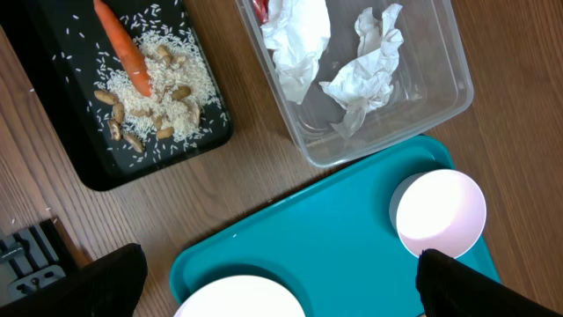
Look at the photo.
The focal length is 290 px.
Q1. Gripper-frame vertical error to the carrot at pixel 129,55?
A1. 36 mm up.

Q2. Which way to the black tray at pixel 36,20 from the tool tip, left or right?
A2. Left.

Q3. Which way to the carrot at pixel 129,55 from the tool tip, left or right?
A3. Left.

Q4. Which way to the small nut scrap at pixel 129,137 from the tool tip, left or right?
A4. Left.

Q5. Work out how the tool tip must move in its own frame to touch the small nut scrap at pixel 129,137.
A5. 189 mm to the left, then 58 mm down, then 255 mm forward.

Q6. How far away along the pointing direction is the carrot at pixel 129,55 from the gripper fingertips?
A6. Approx. 268 mm.

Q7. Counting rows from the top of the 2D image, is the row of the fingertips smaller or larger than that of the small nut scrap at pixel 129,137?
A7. Larger.

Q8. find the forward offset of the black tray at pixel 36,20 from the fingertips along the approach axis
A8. Approx. 294 mm.

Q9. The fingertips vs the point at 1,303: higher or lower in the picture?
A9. Higher.

